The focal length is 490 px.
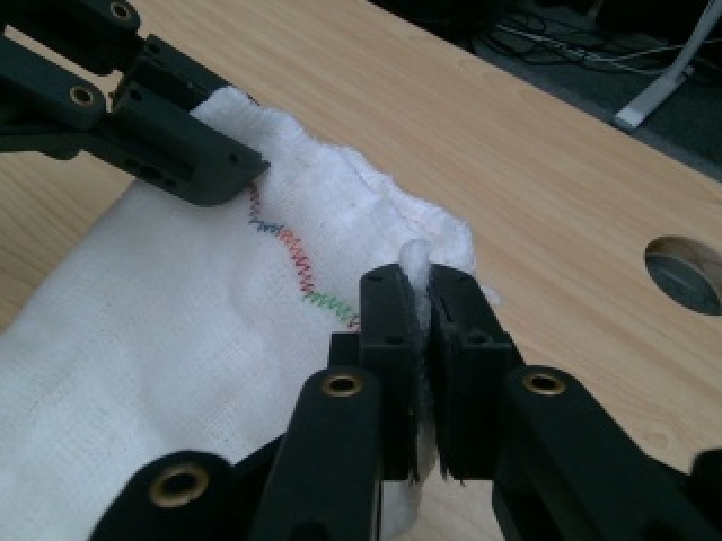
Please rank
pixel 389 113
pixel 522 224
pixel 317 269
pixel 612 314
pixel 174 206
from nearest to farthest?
pixel 317 269, pixel 174 206, pixel 612 314, pixel 522 224, pixel 389 113

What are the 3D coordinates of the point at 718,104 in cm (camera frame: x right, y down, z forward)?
(117.7, -54.6, 157.1)

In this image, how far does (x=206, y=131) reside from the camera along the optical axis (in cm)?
11.2

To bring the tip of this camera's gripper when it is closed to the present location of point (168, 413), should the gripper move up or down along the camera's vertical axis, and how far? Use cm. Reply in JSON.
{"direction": "down", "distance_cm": 2.7}

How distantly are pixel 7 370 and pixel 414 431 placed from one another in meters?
0.11

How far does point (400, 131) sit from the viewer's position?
0.937 feet

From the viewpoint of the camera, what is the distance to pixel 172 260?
137 mm

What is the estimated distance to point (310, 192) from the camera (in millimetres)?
120

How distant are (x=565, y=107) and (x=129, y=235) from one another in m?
0.28

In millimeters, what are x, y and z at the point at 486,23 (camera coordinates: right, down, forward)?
(411, -812, 1593)

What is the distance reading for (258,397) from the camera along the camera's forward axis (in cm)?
11.1

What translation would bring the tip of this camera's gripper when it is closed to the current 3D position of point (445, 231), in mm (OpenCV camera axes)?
(8, -16, 0)

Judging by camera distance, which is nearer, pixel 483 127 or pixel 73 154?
pixel 73 154

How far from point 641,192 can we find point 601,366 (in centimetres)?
12.5

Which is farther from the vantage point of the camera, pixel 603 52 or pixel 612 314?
pixel 603 52

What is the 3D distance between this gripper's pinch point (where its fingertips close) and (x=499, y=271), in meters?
0.13

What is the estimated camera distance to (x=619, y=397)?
197 millimetres

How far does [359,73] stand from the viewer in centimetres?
31.7

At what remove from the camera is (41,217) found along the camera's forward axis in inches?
8.79

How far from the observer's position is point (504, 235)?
245mm

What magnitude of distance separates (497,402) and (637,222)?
0.23 meters

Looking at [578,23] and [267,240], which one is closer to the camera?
[267,240]

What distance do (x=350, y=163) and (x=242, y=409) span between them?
2.60 inches

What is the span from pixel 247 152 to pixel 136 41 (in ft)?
0.15

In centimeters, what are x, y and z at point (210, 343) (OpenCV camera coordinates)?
(-3.7, 1.8, 12.2)

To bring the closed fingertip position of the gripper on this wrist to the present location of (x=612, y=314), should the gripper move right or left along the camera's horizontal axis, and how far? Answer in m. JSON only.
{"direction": "right", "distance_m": 0.104}

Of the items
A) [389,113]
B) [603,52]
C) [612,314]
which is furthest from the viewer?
[603,52]
